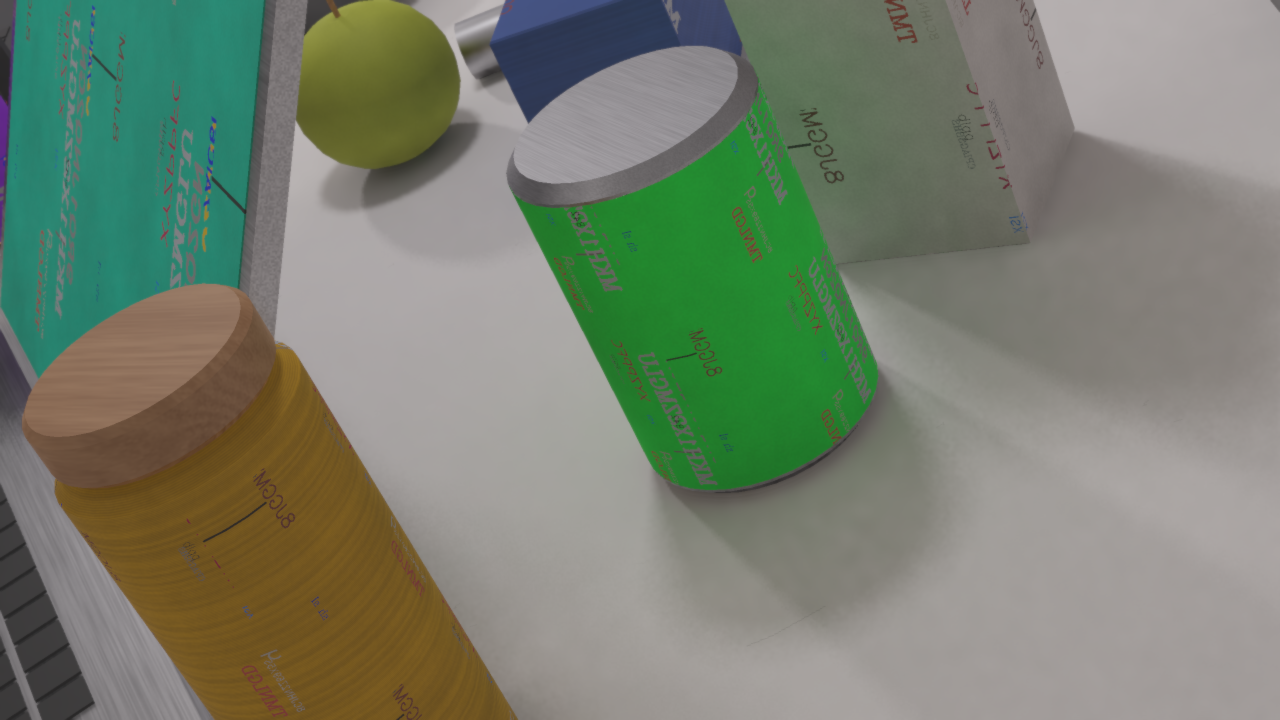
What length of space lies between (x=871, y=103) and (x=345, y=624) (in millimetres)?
244

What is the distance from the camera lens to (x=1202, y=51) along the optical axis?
669 millimetres

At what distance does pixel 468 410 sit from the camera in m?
0.671

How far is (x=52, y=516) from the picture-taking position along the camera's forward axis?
70.0 centimetres

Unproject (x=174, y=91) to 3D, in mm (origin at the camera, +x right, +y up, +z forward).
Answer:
(-137, 79, 587)

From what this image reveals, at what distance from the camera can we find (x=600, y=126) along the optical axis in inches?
21.31

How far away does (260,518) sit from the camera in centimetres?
44.0

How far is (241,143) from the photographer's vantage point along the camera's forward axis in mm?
526

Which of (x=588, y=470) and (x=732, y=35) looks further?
(x=732, y=35)

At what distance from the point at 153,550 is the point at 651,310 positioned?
157 millimetres

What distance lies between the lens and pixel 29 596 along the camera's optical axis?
66.0 cm

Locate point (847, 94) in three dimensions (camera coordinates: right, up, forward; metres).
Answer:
(0.063, 0.081, 0.606)

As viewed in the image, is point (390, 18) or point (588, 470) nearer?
point (588, 470)

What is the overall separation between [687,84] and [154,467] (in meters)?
0.189

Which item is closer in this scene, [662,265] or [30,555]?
[662,265]

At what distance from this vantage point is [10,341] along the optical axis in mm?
832

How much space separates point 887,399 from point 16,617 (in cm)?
29.4
